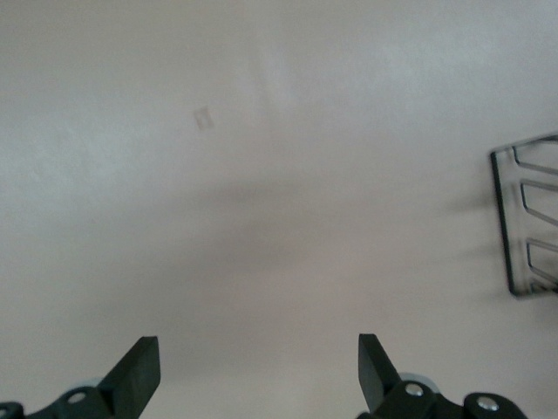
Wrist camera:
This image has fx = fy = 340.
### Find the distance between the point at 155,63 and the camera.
~47.7 centimetres

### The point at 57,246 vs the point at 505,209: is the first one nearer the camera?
no

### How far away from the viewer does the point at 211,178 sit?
~51.1 centimetres

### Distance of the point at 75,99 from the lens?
~50.2 centimetres

